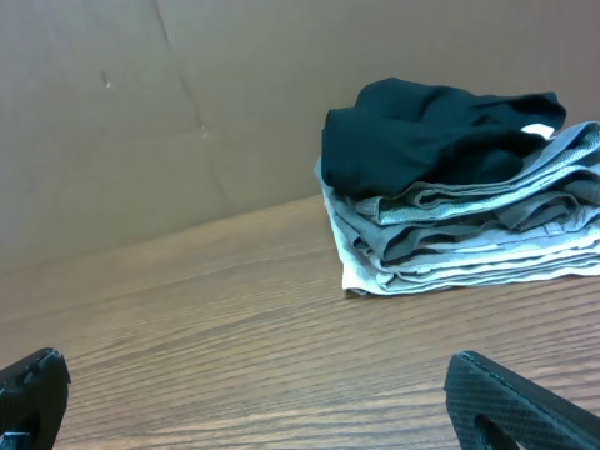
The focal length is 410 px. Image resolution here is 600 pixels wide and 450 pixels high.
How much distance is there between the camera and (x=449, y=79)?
583 mm

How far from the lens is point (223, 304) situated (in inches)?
17.31

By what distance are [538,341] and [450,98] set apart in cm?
29.6

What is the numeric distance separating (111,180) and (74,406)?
35.2 centimetres

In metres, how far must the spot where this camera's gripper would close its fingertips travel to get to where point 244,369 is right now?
0.273

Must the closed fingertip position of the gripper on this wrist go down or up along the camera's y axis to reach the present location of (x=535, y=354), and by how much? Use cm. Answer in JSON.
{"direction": "down", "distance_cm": 5.7}

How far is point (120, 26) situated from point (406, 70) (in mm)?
387

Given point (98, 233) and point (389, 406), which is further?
point (98, 233)

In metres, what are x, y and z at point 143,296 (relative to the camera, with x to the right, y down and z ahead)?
(-0.197, 0.090, 0.491)

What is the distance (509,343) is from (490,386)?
0.268 m

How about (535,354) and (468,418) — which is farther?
(535,354)

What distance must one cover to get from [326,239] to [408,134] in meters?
0.184

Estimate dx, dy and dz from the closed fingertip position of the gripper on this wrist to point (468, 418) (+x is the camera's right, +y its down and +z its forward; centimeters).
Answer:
(4.6, 0.7, -0.4)

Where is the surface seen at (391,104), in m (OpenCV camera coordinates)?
(0.106, -0.142, 0.490)

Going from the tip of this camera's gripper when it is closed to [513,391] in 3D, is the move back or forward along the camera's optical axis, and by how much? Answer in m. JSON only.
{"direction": "back", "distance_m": 0.018}

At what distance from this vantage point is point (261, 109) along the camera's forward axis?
1.881 ft

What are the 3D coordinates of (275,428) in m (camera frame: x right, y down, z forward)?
(-0.018, 0.147, 0.292)

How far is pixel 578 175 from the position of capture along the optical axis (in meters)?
0.366

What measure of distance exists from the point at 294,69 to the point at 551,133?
1.018ft

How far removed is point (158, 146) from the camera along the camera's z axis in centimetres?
58.1

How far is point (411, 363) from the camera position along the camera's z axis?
1.048ft

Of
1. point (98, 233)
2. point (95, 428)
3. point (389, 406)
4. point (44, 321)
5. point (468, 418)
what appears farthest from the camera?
point (98, 233)

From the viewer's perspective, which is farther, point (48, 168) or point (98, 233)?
point (98, 233)

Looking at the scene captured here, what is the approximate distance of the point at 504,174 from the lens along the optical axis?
1.232 ft

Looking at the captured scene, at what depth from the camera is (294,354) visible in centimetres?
35.2

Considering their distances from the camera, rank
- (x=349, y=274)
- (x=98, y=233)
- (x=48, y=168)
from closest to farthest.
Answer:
(x=349, y=274), (x=48, y=168), (x=98, y=233)

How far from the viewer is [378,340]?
346 mm
